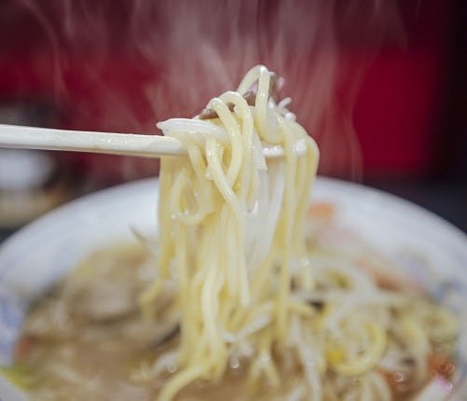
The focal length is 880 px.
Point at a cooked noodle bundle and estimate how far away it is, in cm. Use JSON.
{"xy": [234, 231], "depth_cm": 27.1}
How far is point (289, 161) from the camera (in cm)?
26.9
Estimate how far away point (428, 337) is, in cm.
30.7
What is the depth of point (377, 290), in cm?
33.2
